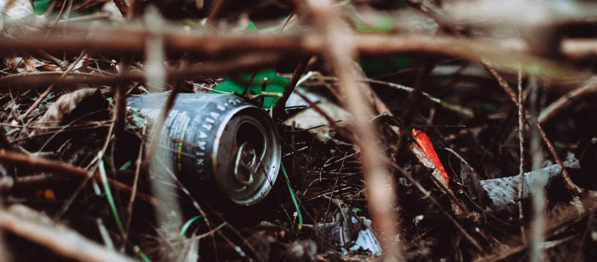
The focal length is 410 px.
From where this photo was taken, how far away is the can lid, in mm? About 227 mm.
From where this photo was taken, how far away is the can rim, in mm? About 243 mm.
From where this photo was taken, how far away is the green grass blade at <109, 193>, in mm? About 184 mm.
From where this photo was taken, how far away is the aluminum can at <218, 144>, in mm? About 203 mm.
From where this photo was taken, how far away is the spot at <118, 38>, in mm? About 138 mm.
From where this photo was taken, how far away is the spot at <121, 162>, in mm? About 216 mm.
